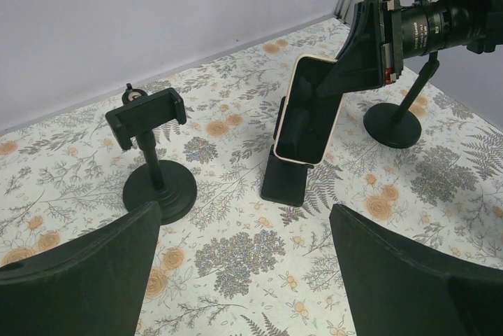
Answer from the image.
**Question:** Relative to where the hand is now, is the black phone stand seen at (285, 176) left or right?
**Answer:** Right.

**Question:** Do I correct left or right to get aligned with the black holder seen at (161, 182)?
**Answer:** Left.

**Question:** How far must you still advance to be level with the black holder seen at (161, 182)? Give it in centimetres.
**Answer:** 19.1 centimetres.

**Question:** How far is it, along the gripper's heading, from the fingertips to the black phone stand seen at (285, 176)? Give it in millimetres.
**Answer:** 236 millimetres.

